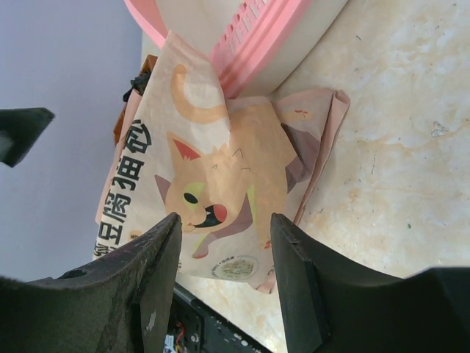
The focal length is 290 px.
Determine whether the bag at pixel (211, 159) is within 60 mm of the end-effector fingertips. no
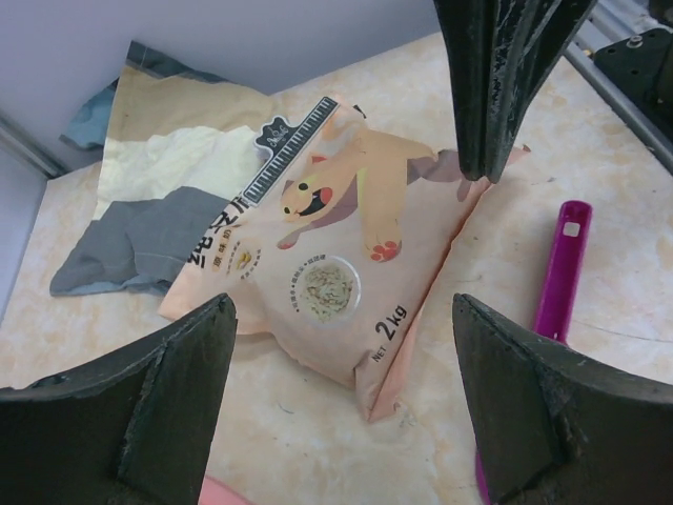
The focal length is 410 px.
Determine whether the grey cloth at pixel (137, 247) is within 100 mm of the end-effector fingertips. no
